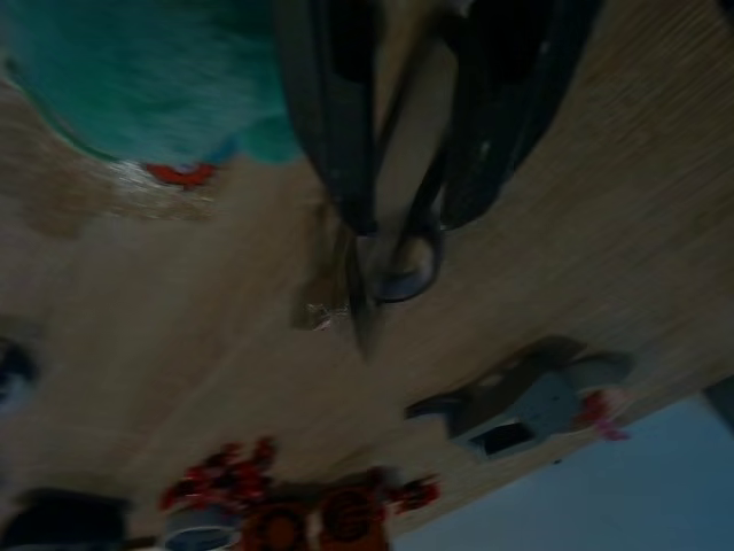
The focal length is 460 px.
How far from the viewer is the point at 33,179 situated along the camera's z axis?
0.638 ft

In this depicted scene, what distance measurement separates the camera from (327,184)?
3.28 inches

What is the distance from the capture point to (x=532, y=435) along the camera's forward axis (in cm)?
40.1

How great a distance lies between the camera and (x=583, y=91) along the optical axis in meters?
0.202

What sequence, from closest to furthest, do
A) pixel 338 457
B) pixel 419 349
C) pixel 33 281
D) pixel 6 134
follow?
pixel 6 134
pixel 33 281
pixel 419 349
pixel 338 457

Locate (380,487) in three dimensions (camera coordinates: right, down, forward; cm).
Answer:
(1.6, 25.4, 56.2)

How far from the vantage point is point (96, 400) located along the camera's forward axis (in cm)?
34.5

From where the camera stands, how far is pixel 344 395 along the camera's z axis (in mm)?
392

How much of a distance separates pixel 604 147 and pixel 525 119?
18.8 centimetres

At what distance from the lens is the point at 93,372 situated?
0.314 metres

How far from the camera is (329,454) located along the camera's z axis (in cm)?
47.9

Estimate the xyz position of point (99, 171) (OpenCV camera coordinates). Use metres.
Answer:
(-0.116, -0.048, 0.195)

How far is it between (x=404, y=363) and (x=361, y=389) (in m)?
0.050

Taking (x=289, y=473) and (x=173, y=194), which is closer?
(x=173, y=194)

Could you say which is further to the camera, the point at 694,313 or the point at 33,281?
the point at 694,313

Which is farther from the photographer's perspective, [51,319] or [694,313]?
[694,313]

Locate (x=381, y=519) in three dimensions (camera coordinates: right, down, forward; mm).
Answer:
(17, 287, 547)

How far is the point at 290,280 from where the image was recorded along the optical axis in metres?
0.262

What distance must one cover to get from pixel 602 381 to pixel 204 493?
0.424m

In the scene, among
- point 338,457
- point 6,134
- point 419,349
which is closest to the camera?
point 6,134

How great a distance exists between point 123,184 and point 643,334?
1.318ft

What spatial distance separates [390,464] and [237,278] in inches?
13.93

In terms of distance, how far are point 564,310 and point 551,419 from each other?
110 millimetres
